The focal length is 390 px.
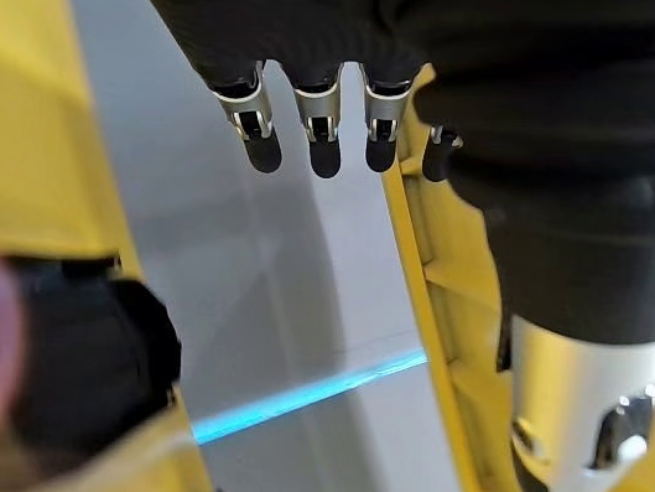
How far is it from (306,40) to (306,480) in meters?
0.949

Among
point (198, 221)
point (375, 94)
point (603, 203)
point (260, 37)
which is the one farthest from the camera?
point (198, 221)

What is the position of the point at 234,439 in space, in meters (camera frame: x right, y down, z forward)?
(-0.194, 0.406, 0.808)

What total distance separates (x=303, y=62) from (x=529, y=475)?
0.101m

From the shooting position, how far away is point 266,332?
827 mm

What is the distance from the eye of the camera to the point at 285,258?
83.1 centimetres

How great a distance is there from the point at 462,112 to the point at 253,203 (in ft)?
2.527

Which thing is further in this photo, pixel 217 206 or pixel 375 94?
pixel 217 206

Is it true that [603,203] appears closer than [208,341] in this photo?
Yes

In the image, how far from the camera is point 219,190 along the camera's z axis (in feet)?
2.592

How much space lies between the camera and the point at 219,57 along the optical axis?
96 millimetres

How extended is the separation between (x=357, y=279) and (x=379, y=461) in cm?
43.2

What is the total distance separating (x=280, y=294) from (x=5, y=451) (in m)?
0.629

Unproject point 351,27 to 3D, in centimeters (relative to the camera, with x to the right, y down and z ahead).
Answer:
(0.5, -4.2, 7.7)

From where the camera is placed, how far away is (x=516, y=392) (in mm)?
67

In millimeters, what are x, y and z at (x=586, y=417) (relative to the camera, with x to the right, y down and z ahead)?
(42, 28, 60)

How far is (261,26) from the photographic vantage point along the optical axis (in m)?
0.080

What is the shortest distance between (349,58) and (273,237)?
29.10 inches

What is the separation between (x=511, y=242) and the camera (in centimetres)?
6.0

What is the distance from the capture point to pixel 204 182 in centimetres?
78.2

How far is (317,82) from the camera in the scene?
14.7cm

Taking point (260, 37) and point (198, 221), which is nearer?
point (260, 37)

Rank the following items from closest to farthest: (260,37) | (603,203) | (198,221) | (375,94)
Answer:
(603,203) < (260,37) < (375,94) < (198,221)
